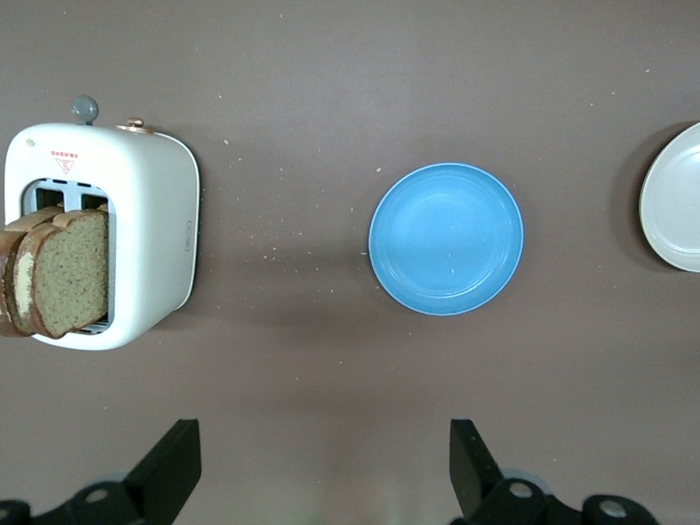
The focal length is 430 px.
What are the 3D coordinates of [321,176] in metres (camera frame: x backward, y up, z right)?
(-0.547, 0.117, -0.042)

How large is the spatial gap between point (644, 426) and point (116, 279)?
746 millimetres

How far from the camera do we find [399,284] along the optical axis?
0.568 meters

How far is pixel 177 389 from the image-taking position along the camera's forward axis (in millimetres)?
619

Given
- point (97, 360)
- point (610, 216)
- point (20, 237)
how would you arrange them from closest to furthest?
1. point (20, 237)
2. point (610, 216)
3. point (97, 360)

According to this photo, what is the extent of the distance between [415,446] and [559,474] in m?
0.234

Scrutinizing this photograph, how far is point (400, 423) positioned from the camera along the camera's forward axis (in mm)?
633

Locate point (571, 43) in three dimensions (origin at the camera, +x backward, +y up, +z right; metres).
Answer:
(-0.512, 0.273, 0.266)

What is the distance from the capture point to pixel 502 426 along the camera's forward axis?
2.084 ft

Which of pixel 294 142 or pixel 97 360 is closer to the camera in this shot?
pixel 294 142

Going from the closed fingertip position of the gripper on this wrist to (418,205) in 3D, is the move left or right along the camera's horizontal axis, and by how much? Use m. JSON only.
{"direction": "right", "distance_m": 0.094}

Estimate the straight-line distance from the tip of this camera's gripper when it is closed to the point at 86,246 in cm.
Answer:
33.7

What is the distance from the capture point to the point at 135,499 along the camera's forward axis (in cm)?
11.0

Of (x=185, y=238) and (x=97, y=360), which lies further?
(x=97, y=360)

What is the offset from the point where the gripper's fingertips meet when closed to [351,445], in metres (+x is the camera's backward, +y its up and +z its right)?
(-0.477, -0.209, 0.007)

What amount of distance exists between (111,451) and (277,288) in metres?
0.373

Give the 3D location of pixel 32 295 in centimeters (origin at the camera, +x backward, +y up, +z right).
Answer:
(-34.1, -2.3, -26.1)

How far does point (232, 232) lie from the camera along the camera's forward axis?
56.3cm

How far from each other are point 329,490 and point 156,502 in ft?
2.013

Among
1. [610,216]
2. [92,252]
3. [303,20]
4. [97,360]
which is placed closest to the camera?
[92,252]

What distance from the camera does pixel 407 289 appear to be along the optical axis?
571 mm

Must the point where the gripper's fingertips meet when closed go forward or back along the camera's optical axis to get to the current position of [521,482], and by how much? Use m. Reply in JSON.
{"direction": "back", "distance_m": 0.060}

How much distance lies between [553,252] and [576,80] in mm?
218

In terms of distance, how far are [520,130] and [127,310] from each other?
0.501 meters

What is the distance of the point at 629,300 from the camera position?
1.934ft

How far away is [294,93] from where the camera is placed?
52.3 cm
